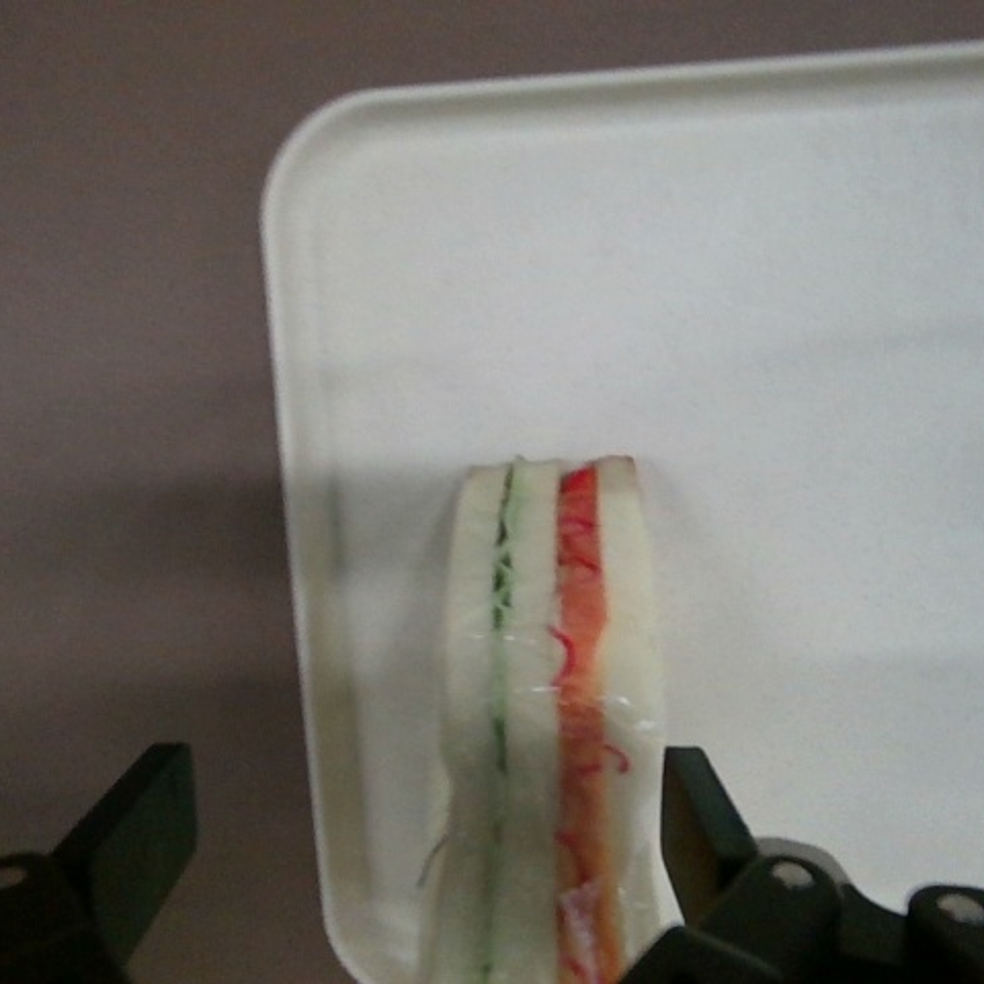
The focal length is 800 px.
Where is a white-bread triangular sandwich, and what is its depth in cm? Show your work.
Location: (552, 700)
Edge pixels: (443, 717), (661, 725)
Size in the image = √((661 - 443)² + (725 - 717)²) = 218 px
Actual size ≈ 4.5 cm
Depth = focal length × actual size / size in the image = 800 × 4.5 / 218 = 16.5 cm
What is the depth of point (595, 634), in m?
0.164
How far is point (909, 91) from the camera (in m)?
0.211
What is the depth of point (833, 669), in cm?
23.2
